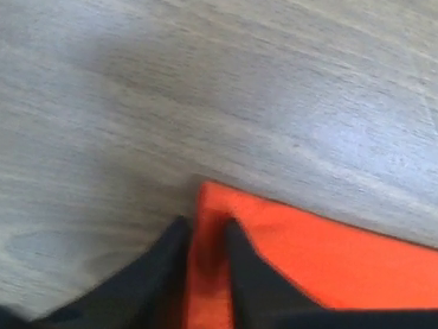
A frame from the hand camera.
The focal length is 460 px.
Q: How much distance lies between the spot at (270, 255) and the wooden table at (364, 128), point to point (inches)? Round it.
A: 2 in.
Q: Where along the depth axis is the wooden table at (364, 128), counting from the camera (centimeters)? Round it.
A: 16 cm.
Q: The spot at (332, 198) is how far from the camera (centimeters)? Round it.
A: 16 cm.
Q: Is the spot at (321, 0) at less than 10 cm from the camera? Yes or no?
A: No.
